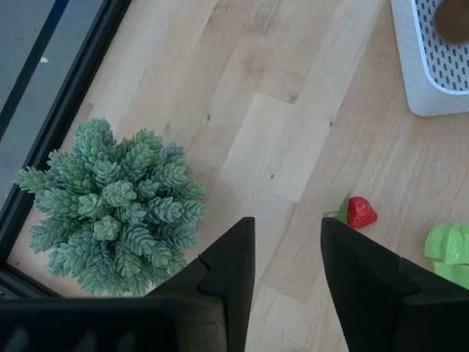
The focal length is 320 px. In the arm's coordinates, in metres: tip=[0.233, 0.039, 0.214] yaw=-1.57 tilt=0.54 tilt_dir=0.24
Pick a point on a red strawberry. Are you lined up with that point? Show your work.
Red strawberry: at (362, 214)
Going straight down, the gripper lands at: (303, 234)
Error right in the image ≈ 0.056 m
Error up in the image ≈ 0.018 m
Image right, in the arm's axes = (cos(yaw), sin(yaw)) = (cos(-1.57), sin(-1.57)) = (0.001, -1.000)
Image up, in the arm's axes = (-sin(yaw), cos(yaw)) = (1.000, 0.001)
Move = error right × image right + error up × image up = 0.056 × (0.001, -1.000) + 0.018 × (1.000, 0.001) = (0.018, -0.056) m
Goal = tip + move = (0.233, 0.039) + (0.018, -0.056) = (0.251, -0.017) m
Distance to move = √(0.018² + (-0.056)²) = 0.059 m
Lined up (within 0.02 m)? 0.059 ≥ 0.02, so no
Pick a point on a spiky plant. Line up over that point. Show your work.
Spiky plant: at (118, 197)
Going straight down, the gripper lands at: (303, 234)
Error right in the image ≈ -0.128 m
Error up in the image ≈ 0.026 m
Image right, in the arm's axes = (cos(yaw), sin(yaw)) = (cos(-1.57), sin(-1.57)) = (0.001, -1.000)
Image up, in the arm's axes = (-sin(yaw), cos(yaw)) = (1.000, 0.001)
Move = error right × image right + error up × image up = -0.128 × (0.001, -1.000) + 0.026 × (1.000, 0.001) = (0.026, 0.128) m
Goal = tip + move = (0.233, 0.039) + (0.026, 0.128) = (0.259, 0.167) m
Distance to move = √(0.026² + 0.128²) = 0.131 m
Lined up before the move (within 0.02 m)? 0.131 ≥ 0.02, so no
